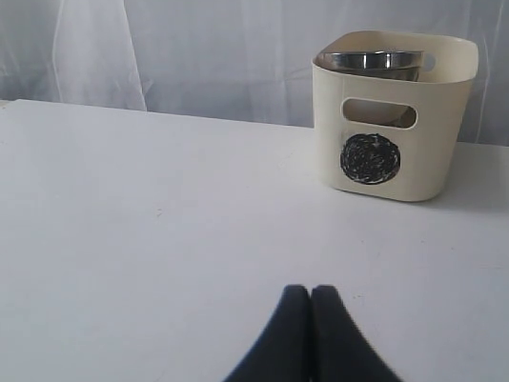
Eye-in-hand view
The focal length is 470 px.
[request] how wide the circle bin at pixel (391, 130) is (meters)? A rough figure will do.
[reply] Approximately 0.18 meters
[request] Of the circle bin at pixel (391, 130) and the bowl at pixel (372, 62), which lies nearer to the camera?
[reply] The circle bin
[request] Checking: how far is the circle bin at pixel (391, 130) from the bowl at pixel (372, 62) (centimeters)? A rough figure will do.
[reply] Approximately 18 centimeters
